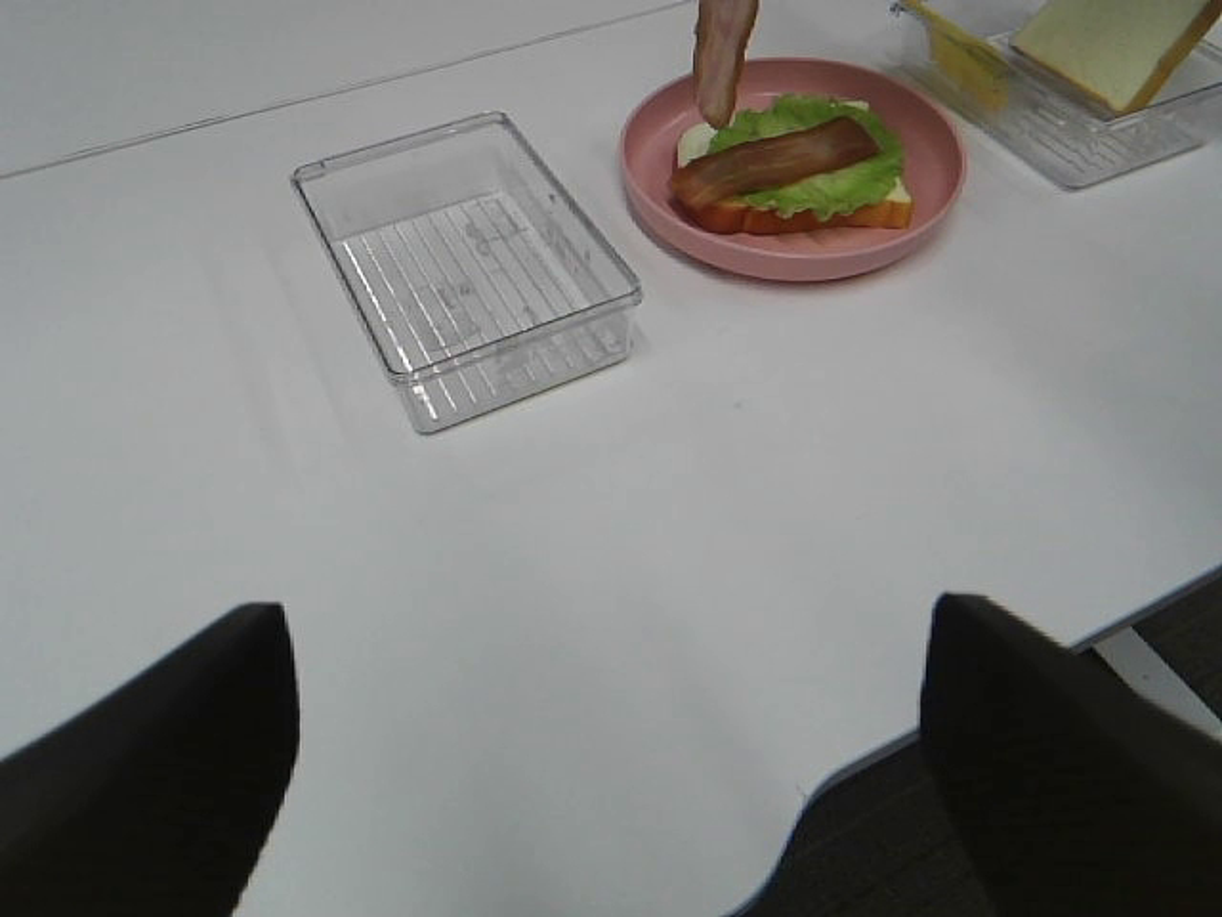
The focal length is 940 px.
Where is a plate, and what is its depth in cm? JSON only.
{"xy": [936, 161], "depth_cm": 58.2}
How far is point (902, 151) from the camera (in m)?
0.569
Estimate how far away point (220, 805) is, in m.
0.099
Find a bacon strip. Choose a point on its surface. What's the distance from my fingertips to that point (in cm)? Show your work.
Where the fingertips would meet: at (606, 664), depth ≈ 12.1 cm
Bacon strip: at (749, 167), depth ≈ 55.2 cm
Ahead = object depth − fingertip depth = 55.2 − 12.1 = 43.1 cm
Right of the fingertips ≈ 8.4 cm
Down from the fingertips ≈ -17.8 cm
Straight-line distance = √(ahead² + right² + down²) = √(43.1² + 8.4² + (-17.8)²) = 47.4 cm
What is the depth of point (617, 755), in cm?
36.2
